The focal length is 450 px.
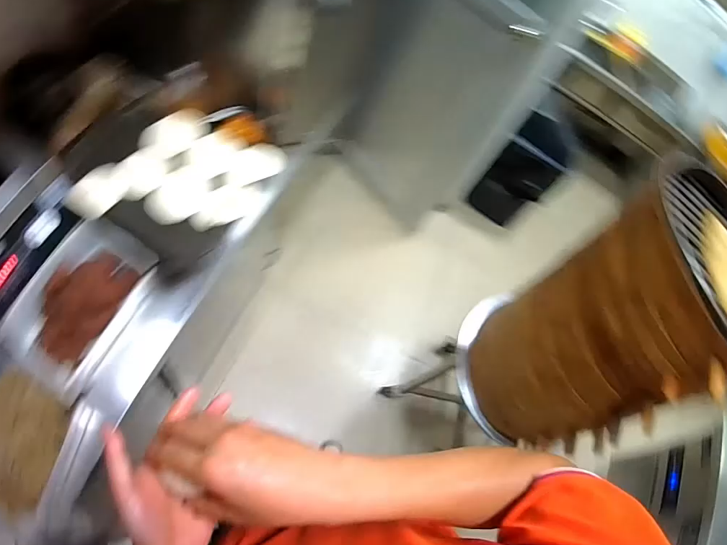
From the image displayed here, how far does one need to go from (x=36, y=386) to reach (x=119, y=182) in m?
0.419

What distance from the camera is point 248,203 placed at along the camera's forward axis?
2.673 feet

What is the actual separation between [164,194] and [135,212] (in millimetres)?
65

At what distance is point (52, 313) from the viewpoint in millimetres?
638

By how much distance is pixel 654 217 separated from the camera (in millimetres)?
607

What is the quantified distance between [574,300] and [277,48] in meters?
0.781

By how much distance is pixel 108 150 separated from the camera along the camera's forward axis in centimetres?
79.3

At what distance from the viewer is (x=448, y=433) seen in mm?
1510

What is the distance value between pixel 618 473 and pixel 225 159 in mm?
1868

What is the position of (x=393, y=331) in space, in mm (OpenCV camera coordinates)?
(119, 234, 1737)

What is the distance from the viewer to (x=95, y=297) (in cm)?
66.8

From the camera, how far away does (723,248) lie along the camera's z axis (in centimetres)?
63.5

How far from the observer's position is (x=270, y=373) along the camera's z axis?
1479 millimetres

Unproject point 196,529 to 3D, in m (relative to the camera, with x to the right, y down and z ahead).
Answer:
(-0.145, 0.237, 0.333)

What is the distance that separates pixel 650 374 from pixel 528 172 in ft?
4.330

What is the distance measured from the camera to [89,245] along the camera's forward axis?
0.705 m

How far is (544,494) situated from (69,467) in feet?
2.291

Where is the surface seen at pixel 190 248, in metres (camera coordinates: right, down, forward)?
(-0.317, -0.041, 0.775)
